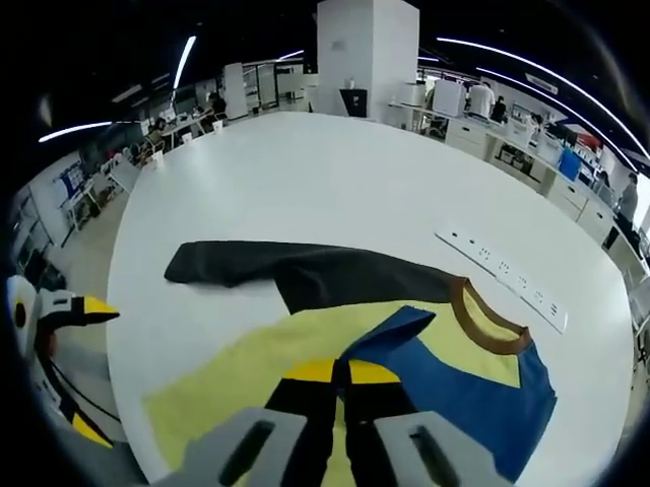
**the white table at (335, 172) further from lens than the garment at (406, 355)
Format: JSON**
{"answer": true}

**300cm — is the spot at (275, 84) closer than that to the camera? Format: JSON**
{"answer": false}

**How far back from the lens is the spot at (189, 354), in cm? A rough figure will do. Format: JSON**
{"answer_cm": 19}

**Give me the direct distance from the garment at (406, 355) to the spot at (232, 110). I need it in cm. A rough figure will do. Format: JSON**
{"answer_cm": 637}

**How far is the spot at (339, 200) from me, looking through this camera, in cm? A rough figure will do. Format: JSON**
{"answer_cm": 40}

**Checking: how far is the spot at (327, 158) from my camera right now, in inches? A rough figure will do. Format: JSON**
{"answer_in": 22}

